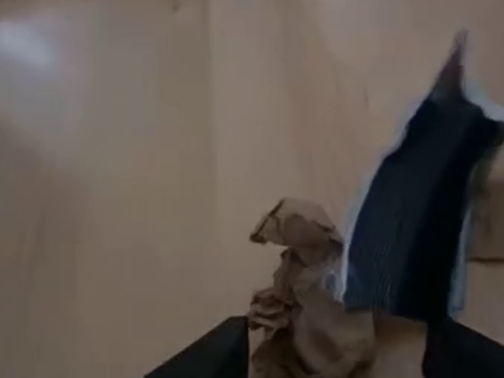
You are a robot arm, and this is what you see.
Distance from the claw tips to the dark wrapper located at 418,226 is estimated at 30 millimeters.
